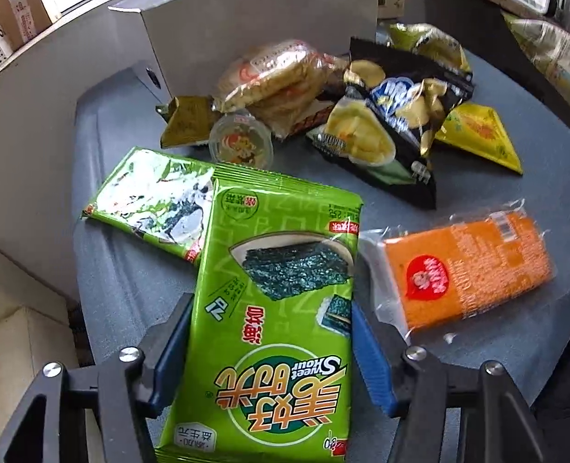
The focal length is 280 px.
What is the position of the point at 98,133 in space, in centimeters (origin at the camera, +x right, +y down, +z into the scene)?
(-21.6, -11.4, 26.4)

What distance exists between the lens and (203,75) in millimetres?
230

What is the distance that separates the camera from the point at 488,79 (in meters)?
0.275

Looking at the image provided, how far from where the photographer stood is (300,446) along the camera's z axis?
80mm

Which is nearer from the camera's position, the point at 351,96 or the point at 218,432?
the point at 218,432

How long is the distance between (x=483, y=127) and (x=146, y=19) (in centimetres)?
30.7

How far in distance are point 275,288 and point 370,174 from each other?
12.0 centimetres

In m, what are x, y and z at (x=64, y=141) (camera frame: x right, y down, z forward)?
(-0.404, -0.165, 0.387)

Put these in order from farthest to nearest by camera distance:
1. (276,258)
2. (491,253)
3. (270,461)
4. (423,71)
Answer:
1. (423,71)
2. (491,253)
3. (276,258)
4. (270,461)

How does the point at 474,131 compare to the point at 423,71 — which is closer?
the point at 423,71

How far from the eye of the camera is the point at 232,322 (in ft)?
0.333

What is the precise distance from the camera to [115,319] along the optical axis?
153 millimetres

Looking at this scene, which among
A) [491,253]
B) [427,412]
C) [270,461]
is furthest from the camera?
[491,253]

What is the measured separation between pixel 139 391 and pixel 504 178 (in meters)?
0.277

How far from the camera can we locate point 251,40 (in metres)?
0.230

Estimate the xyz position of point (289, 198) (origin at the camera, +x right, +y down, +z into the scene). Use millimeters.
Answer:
(2, -16, 132)

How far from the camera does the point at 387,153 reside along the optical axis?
17.3 centimetres

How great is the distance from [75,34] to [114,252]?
38.9cm

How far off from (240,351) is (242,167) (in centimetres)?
9.0

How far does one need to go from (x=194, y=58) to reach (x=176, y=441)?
269mm

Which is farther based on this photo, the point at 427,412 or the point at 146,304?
the point at 146,304

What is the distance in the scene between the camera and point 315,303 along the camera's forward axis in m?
0.111

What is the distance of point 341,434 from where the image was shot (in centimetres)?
8.4
